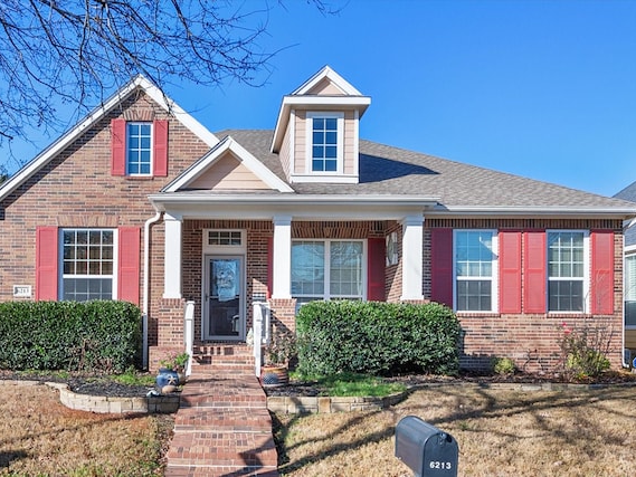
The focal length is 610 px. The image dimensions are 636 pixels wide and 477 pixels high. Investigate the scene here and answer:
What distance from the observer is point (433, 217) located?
12601 mm

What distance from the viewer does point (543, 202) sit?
1271cm

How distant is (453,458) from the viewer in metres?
2.78

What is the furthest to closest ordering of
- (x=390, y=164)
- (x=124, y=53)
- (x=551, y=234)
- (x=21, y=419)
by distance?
1. (x=390, y=164)
2. (x=551, y=234)
3. (x=21, y=419)
4. (x=124, y=53)

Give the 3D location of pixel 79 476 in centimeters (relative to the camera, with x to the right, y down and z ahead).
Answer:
(-240, 240, 617)

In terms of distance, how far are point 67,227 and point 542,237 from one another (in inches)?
390

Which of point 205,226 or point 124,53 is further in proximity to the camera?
point 205,226

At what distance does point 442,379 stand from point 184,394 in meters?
4.46

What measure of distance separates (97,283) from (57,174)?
2.46 meters

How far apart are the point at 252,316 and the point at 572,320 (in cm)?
673

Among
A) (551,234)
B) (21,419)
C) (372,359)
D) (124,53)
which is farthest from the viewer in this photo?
(551,234)

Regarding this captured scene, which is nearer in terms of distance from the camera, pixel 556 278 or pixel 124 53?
pixel 124 53

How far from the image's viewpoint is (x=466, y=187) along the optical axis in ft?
45.1

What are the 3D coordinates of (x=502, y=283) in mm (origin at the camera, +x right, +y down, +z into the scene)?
(3760, 911, 12599)

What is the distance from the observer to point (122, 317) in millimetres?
11724

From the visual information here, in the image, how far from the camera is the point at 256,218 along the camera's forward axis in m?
12.4

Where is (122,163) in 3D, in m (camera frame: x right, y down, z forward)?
(-4.17, -1.60, 13.04)

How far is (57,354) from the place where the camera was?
1154 centimetres

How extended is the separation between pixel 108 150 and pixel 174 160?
1.41m

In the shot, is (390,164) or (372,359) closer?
(372,359)

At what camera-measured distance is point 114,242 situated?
1297 cm

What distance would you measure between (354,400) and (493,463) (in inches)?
92.3

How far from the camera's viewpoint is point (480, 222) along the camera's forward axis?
1273cm
